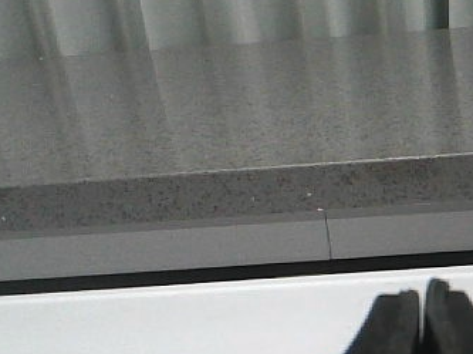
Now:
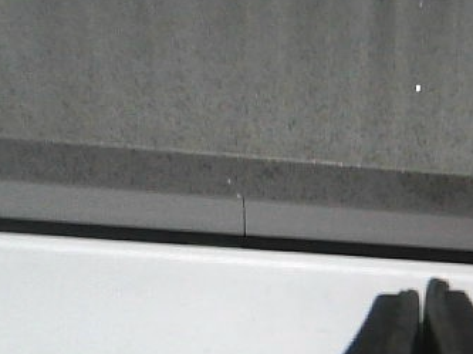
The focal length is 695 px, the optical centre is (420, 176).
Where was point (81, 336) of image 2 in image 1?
out of view
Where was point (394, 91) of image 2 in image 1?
[461, 104]
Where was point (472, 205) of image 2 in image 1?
out of view
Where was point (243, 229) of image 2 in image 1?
[330, 253]
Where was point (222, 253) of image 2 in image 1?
[310, 277]
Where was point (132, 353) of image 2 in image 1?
out of view
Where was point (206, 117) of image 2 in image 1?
[281, 143]
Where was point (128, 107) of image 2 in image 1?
[206, 147]
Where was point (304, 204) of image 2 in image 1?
[386, 210]
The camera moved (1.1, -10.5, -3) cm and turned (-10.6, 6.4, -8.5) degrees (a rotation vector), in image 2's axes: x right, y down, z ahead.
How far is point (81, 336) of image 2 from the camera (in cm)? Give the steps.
Match in image 1: out of view, so can't triangulate
Depth by eye ≈ 50.0 cm
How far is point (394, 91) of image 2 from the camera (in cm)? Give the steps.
Match in image 1: (461, 104)
Lens distortion: small
Corrected for the turn = (461, 104) rotated by (10.6, -6.4, 8.5) degrees = (404, -28)
Disparity in y = -28 − 91 = -119 px
Pixels from centre = -28 − 176 = -204 px
Depth = (focal length × move down − pixels from centre × move ahead) / disparity = (695 × (-10.5) − (-204) × (-3)) / (-119) = (-7297.5 − 612) / (-119) = -7909.5 / (-119) = 66.5 cm
